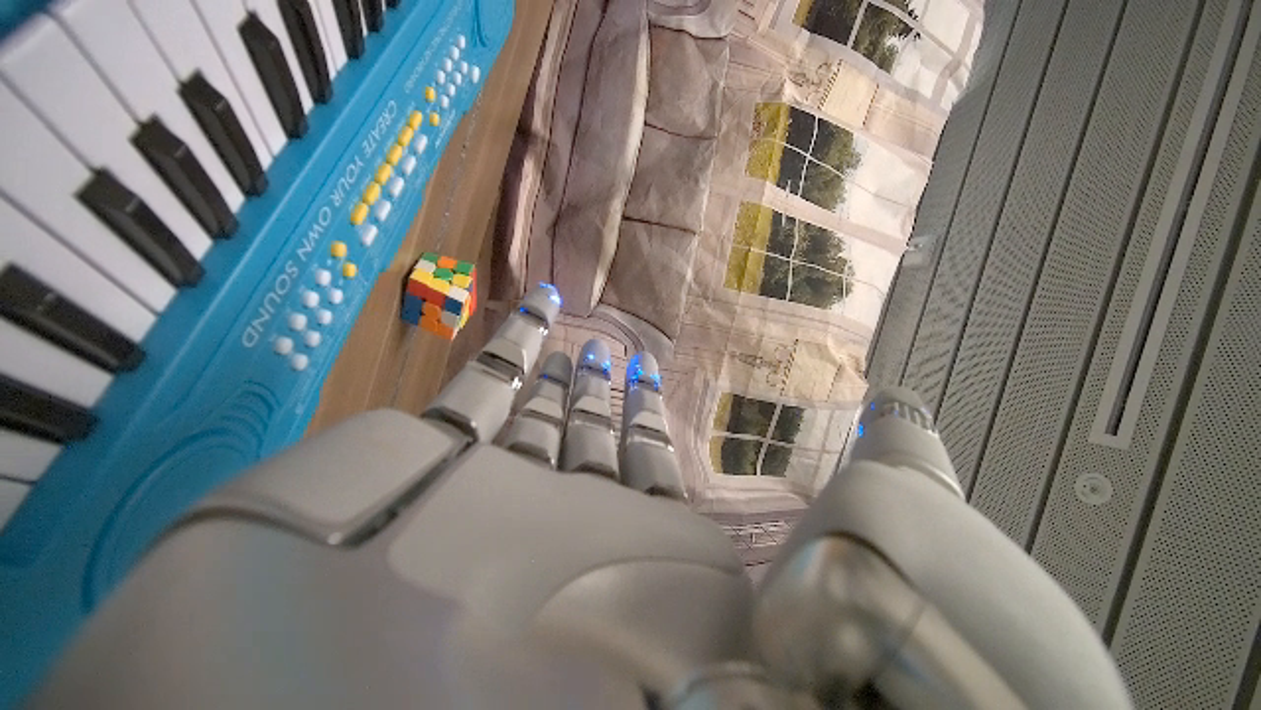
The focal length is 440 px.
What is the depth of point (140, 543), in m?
0.138
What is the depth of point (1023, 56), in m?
1.671
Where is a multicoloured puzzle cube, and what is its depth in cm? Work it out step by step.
Pixel: (440, 296)
Opposite edges: (428, 328), (455, 261)
Apparent span = √((455 - 428)² + (328 - 261)²) = 72 px
Physical span ≈ 7.2 cm
Distance from the camera = focal length · physical span / apparent span = 440 · 7.2 / 72 = 44.0 cm
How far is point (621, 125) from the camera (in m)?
0.817
